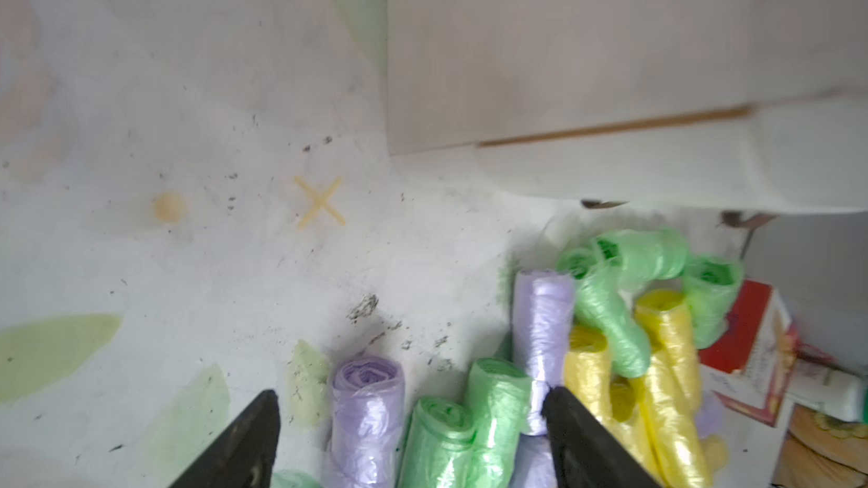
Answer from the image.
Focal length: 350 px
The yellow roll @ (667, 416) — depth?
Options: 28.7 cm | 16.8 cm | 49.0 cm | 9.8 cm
28.7 cm
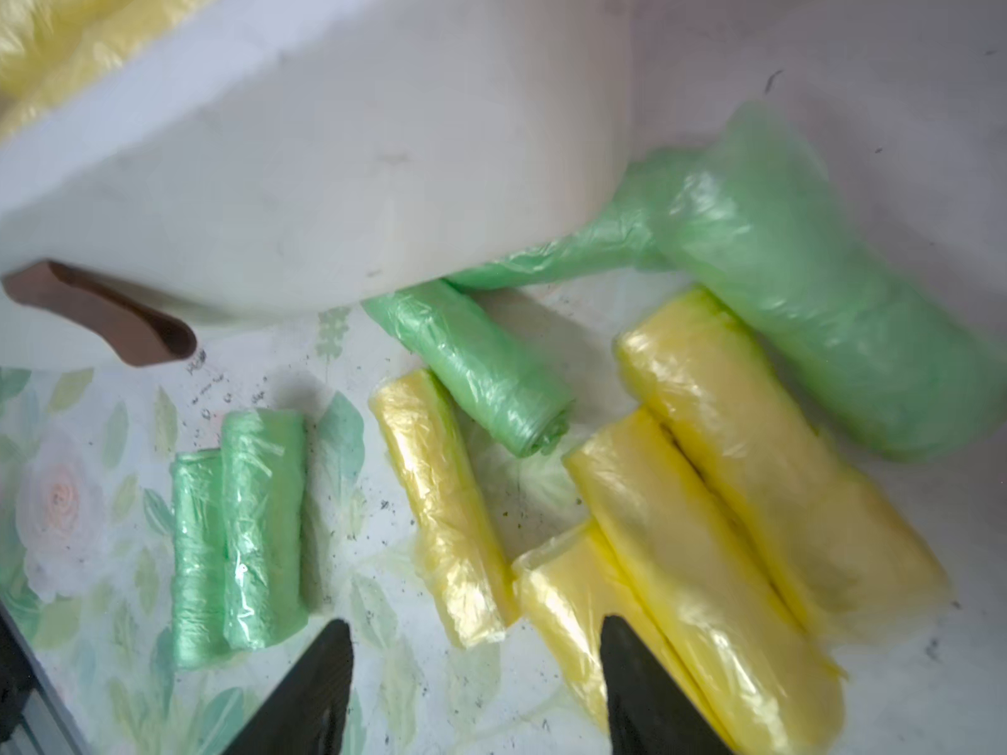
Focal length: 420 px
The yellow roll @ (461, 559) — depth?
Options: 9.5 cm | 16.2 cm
16.2 cm
